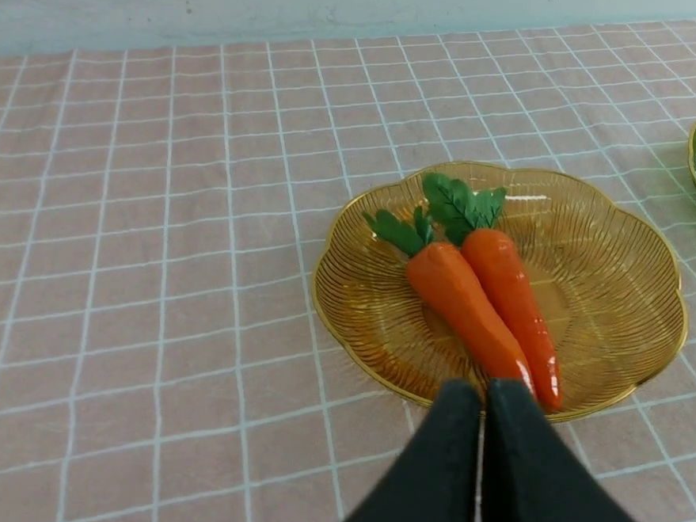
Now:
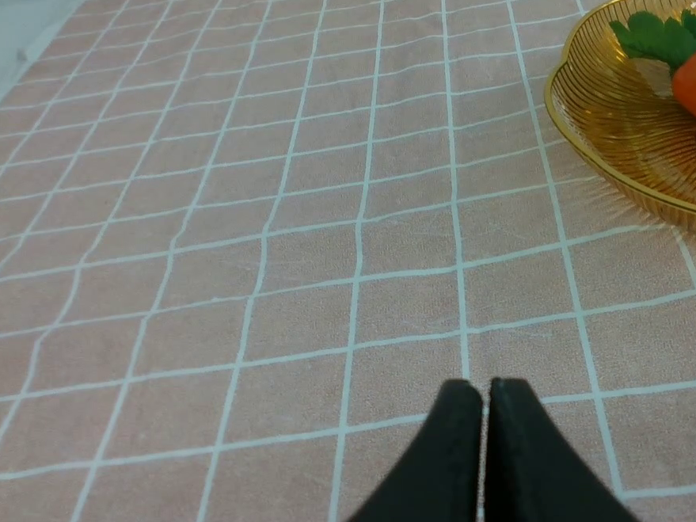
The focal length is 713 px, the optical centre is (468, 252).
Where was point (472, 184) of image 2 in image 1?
[253, 348]
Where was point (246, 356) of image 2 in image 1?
[65, 517]
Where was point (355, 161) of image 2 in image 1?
[149, 319]
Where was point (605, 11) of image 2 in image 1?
[360, 202]
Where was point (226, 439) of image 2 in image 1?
out of view
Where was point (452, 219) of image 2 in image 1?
[237, 382]
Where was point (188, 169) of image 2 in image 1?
out of view
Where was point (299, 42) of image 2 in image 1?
[90, 181]
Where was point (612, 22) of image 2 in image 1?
[365, 213]
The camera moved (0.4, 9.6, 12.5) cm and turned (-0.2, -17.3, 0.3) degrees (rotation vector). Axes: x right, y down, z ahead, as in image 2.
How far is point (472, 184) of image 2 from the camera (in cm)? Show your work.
In image 1: (253, 348)
Lens distortion: small
Without the rotation = (253, 348) rotated by (0.2, 17.3, -0.3) degrees = (475, 342)
Disparity in y = 342 - 184 = 158 px
Pixels from centre = 342 - 252 = 90 px
Depth = (focal length * move down - pixels from centre * move ahead) / disparity = (713 * 9.6 - 90 * 12.5) / 158 = (6844.8 - 1125) / 158 = 5719.8 / 158 = 36.2 cm
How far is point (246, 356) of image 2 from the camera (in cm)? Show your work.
In image 1: (65, 517)
Lens distortion: small
Without the rotation = (65, 517) rotated by (0.2, 17.3, -0.3) degrees = (316, 487)
Disparity in y = 487 - 356 = 131 px
Pixels from centre = 487 - 252 = 235 px
Depth = (focal length * move down - pixels from centre * move ahead) / disparity = (713 * 9.6 - 235 * 12.5) / 131 = (6844.8 - 2937.5) / 131 = 3907.3 / 131 = 29.8 cm
